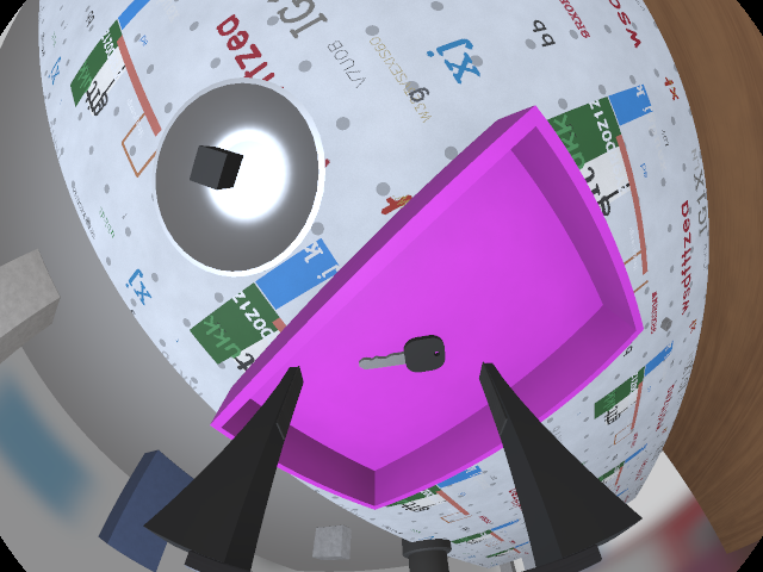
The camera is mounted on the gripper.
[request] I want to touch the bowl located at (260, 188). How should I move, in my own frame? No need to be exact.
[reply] Left by 7 cm, then up by 8 cm, then forward by 5 cm
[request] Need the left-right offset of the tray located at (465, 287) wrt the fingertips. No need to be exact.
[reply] Right by 5 cm
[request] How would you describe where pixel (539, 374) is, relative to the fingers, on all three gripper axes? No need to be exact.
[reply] Right by 11 cm, then down by 5 cm, then forward by 5 cm
